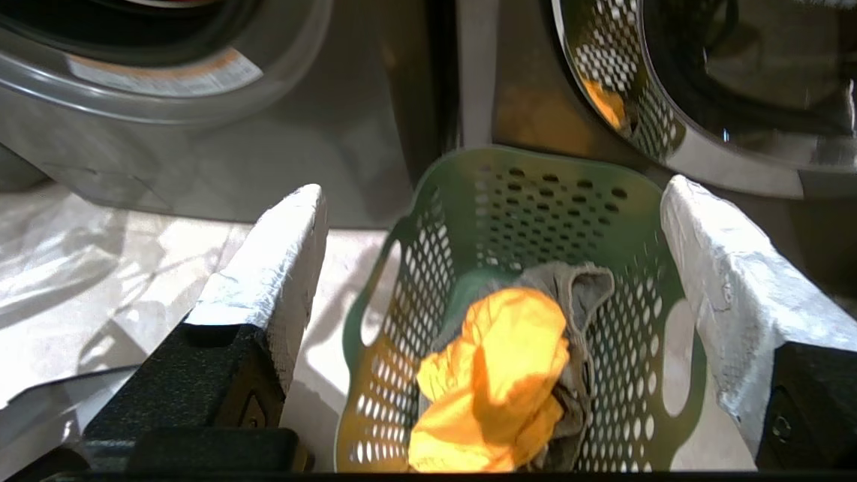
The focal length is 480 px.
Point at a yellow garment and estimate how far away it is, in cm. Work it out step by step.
Position in the image: (482, 432)
Edges: (417, 374), (551, 388)
Span in the image = sqrt((551 - 417)^2 + (388 - 374)^2) = 135 px
Physical span: about 17.8 cm
Distance = focal length * physical span / span in the image = 480 * 17.8 / 135 = 63.3 cm
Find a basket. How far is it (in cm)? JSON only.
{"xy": [515, 210], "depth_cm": 68.7}
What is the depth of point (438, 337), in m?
0.741
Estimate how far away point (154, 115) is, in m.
0.637
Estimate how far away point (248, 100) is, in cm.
60.7
